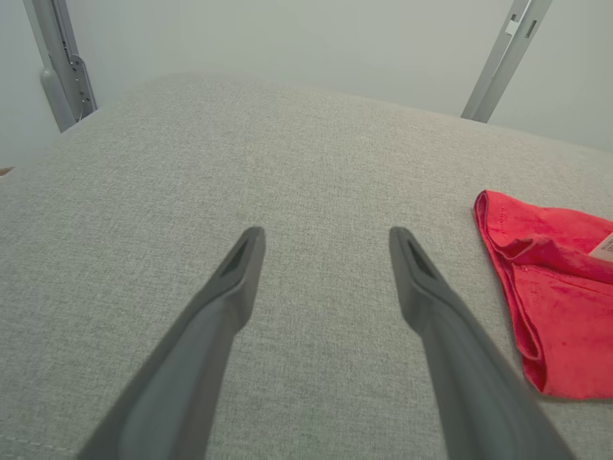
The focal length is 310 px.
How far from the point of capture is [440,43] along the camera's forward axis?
25.72 inches

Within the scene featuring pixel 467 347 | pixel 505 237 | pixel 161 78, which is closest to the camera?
pixel 467 347

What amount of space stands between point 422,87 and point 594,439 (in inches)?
28.59

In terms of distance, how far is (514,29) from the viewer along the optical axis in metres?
0.617

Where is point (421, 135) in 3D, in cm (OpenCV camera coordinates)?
(13.9, -11.5, 36.8)

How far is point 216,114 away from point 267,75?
0.458 metres

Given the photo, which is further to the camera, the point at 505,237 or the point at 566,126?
the point at 566,126

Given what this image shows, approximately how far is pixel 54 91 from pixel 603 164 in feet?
3.393

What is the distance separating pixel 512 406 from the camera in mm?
54

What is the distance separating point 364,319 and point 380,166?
0.165 meters

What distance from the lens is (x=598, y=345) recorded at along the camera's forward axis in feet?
0.626

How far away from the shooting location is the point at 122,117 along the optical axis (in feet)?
1.090

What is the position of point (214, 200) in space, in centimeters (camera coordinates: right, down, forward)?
(-7.1, -2.3, 24.3)

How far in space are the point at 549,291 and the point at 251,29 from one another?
0.739m

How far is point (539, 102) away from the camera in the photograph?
0.708 m

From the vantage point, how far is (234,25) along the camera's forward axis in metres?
0.675

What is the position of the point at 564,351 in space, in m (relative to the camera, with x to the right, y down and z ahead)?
(0.163, 0.077, 0.187)

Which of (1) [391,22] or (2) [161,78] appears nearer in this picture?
(2) [161,78]

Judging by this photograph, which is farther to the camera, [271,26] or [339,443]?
[271,26]

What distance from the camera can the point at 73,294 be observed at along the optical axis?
0.182 meters

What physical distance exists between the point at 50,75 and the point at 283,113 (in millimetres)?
629

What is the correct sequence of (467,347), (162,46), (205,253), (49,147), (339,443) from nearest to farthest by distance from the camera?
(467,347) < (339,443) < (205,253) < (49,147) < (162,46)

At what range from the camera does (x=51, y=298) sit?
179mm
